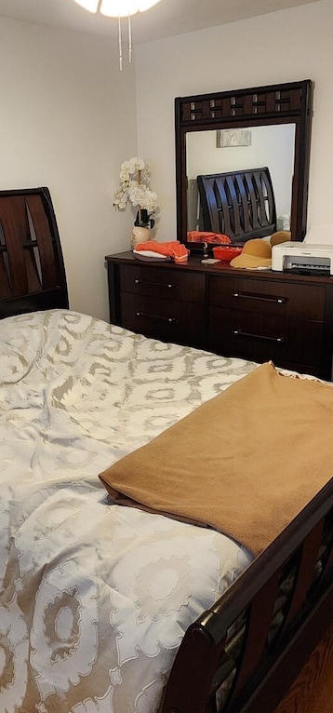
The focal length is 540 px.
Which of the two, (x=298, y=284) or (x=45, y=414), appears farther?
(x=298, y=284)

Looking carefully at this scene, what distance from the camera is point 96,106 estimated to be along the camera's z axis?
3392 millimetres

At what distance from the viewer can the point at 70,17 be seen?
2.78 m

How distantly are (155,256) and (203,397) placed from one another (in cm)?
155

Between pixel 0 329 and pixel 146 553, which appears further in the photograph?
pixel 0 329

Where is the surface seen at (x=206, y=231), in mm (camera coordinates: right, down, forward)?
(261, -853, 3615)

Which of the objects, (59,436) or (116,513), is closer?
(116,513)

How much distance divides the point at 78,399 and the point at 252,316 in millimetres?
1268

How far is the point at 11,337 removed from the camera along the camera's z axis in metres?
2.51

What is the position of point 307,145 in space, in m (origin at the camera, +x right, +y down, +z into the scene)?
(0.80, -1.22, 3.09)

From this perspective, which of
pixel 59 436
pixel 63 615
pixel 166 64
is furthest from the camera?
pixel 166 64

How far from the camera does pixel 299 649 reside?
4.77ft

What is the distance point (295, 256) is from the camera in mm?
2968

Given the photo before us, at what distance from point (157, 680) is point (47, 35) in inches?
126

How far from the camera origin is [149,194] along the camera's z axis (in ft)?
11.8

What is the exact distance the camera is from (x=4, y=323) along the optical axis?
8.62ft

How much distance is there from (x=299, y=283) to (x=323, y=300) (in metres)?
0.15

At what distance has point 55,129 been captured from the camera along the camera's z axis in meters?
3.15

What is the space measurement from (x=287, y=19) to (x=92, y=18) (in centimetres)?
111

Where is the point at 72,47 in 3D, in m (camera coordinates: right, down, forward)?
(-0.58, -1.90, 3.15)

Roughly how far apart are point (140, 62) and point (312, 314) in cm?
219

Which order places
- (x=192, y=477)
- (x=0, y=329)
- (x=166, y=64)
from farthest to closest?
(x=166, y=64) > (x=0, y=329) > (x=192, y=477)

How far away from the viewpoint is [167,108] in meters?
3.58
